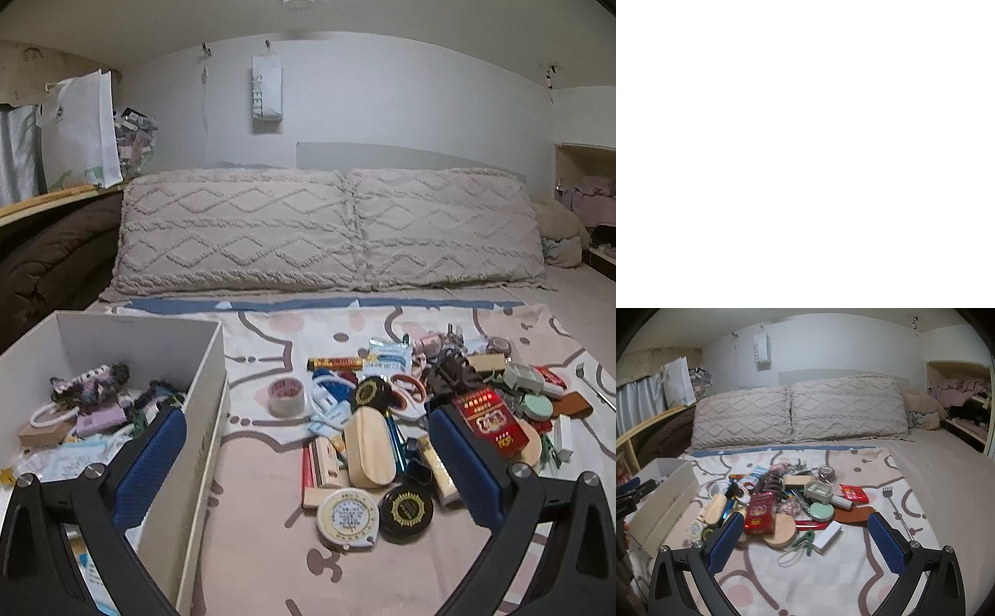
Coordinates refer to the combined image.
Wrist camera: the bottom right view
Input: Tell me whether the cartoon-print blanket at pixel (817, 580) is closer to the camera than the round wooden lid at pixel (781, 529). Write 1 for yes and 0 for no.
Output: 1
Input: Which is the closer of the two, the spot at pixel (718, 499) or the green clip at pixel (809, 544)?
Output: The green clip at pixel (809, 544), I think.
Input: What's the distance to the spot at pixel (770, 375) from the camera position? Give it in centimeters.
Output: About 102 centimeters from the camera.
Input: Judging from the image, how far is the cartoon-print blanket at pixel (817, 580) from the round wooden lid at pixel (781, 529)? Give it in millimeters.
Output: Just about 111 millimeters.
